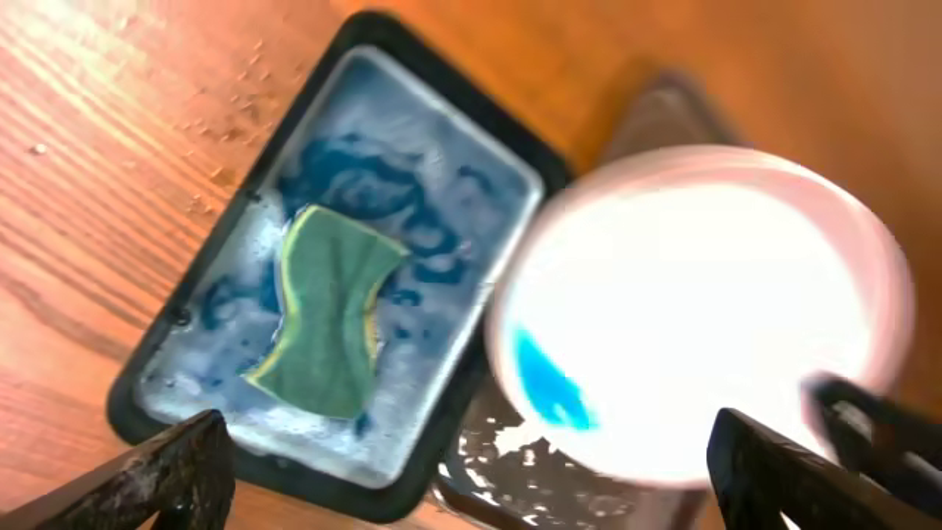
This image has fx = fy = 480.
the sponge at (327, 308) lateral displacement from the gripper axis: Left: 8.6 centimetres
closer to fingertips, the basin at (440, 175) vs the plate at (707, 295): The plate
forward gap from the jaw tips along the approach axis to the sponge at (327, 308): 17.3 centimetres
